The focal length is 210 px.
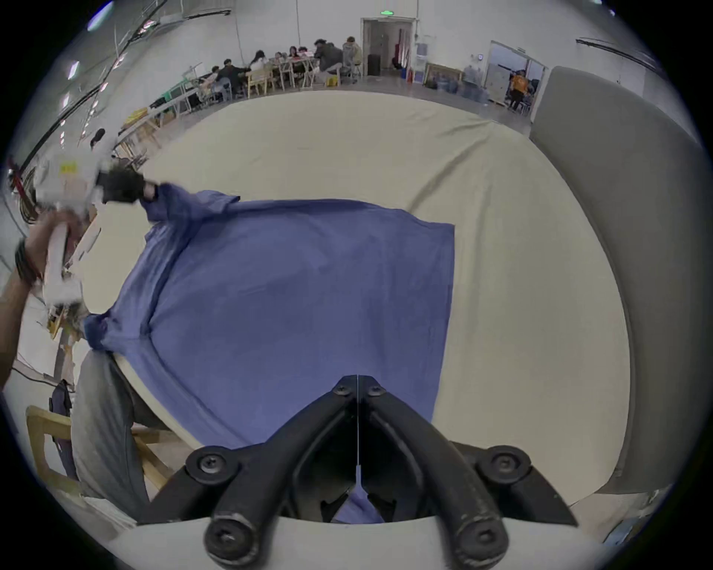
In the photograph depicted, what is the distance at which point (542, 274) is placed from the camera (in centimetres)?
25.7

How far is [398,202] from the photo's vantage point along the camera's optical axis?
1.049 feet

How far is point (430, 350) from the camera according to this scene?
0.688 feet

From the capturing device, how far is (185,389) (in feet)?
0.578

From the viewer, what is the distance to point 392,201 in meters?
0.322

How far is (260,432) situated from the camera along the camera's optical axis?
165 mm

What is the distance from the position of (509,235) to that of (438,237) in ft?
0.482

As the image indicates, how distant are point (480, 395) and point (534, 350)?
0.105 metres

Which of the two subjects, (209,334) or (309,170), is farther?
(309,170)

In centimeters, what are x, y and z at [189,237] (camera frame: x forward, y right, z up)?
(28.6, -28.9, 8.2)

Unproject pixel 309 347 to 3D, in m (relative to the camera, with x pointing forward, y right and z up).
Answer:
(0.211, -0.049, -0.065)

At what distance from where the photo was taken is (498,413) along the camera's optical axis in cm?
16.9

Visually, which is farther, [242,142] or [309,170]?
[242,142]

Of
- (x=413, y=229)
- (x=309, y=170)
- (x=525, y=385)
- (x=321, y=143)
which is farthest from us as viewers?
(x=321, y=143)

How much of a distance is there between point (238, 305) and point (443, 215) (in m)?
0.323

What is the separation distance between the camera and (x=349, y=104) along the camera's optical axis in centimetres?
66.1

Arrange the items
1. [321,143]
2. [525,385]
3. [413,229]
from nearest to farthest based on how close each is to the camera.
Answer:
[525,385]
[413,229]
[321,143]

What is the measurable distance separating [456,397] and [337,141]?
0.565m

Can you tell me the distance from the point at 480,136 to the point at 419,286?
2.277 ft

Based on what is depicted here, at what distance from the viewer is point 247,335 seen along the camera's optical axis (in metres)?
0.214

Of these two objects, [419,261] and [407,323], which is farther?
[419,261]

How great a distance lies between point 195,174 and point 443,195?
0.623m

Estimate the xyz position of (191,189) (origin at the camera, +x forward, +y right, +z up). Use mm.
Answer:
(379, -408, 237)
